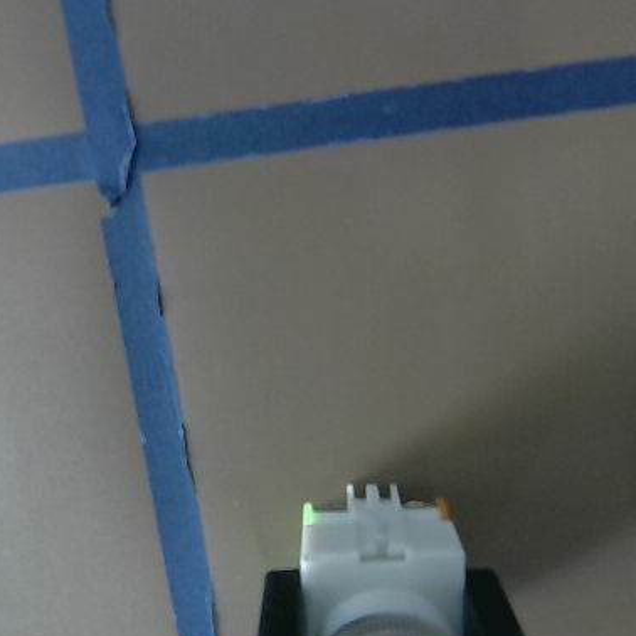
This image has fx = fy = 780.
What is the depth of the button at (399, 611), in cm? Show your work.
Actual span ≈ 2.9 cm
Edges: (302, 611), (465, 611)
Span in pixels = 465 − 302 = 163 px
Distance = focal length × actual span / span in pixels = 780 × 2.9 / 163 = 13.9 cm
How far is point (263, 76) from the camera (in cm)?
16.0
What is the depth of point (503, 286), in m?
0.166
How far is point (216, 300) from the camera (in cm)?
16.8
